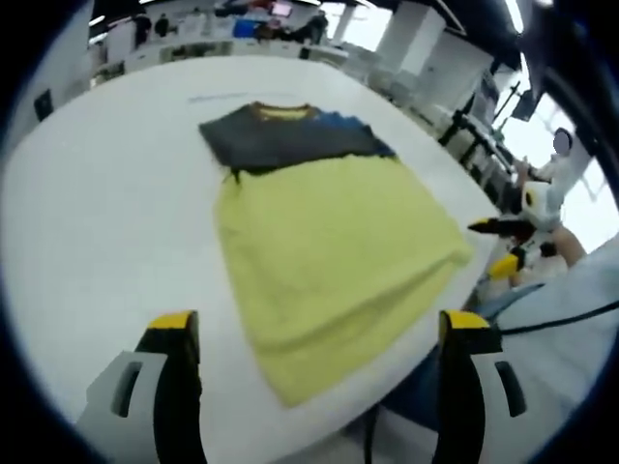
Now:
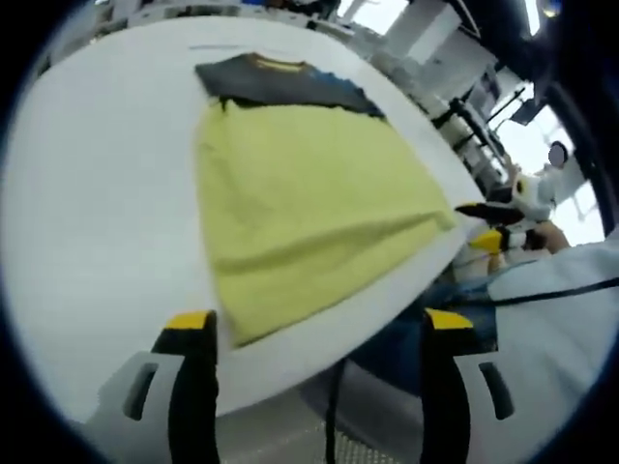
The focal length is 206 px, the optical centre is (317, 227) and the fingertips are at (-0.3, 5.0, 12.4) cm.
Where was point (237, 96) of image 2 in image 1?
[250, 165]
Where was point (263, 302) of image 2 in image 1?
[303, 373]
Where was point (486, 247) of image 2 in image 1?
[504, 274]
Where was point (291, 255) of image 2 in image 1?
[325, 331]
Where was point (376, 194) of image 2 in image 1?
[397, 251]
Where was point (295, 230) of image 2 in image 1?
[326, 307]
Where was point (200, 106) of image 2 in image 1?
[213, 179]
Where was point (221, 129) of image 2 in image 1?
[240, 207]
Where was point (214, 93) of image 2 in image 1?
[225, 162]
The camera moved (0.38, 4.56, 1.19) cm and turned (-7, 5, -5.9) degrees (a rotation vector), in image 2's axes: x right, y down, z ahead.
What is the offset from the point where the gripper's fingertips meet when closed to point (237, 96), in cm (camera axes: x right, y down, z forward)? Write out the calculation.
Match in image 1: (250, 165)
Lens distortion: too large to triangulate
Depth ≈ 19.5 cm
Right of the camera ≈ -9.5 cm
Down from the camera ≈ -15.6 cm
From the fingertips = (right, down, depth) - fingertips = (-9.5, -15.6, 19.5) - (-0.3, 5.0, 12.4) = (-9.2, -20.6, 7.1) cm
Between the fingers? no
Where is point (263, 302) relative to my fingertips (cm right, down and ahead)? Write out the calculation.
Match in image 1: (303, 373)
Lens distortion: too large to triangulate
Depth ≈ 13.3 cm
Right of the camera ≈ -3.7 cm
Down from the camera ≈ 5.2 cm
From the fingertips = (right, down, depth) - fingertips = (-3.7, 5.2, 13.3) - (-0.3, 5.0, 12.4) = (-3.4, 0.2, 0.9) cm
Between the fingers? maybe
